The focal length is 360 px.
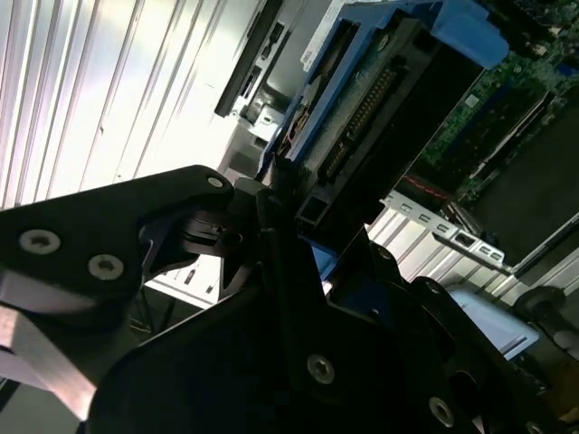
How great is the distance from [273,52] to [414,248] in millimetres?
404

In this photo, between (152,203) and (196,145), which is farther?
(196,145)

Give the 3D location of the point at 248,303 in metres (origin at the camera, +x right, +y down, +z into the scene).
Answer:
(-0.009, 0.019, 0.079)

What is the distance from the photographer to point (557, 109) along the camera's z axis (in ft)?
1.413

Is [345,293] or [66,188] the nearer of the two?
[345,293]

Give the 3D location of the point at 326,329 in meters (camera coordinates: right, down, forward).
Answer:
(0.008, 0.024, 0.075)

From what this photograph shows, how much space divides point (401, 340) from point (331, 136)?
6.6 cm

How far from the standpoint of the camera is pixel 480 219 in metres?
0.474

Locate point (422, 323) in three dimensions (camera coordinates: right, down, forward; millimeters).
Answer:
(33, 27, 89)

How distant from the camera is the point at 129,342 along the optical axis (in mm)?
68

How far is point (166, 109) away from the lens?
460 millimetres

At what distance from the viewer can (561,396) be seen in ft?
6.196

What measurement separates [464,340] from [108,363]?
8.9 centimetres

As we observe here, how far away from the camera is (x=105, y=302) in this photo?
63 mm

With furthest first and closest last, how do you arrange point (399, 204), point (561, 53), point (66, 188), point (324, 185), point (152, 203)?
point (66, 188) > point (561, 53) > point (399, 204) > point (324, 185) > point (152, 203)

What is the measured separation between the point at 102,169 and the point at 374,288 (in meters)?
0.502

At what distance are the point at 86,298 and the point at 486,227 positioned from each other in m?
0.489

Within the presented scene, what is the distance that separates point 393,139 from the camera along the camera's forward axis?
0.335ft

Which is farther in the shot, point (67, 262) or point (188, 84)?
point (188, 84)

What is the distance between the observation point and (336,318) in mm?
82

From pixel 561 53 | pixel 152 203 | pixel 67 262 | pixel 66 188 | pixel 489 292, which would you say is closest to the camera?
pixel 67 262

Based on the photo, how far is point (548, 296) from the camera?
1.983ft
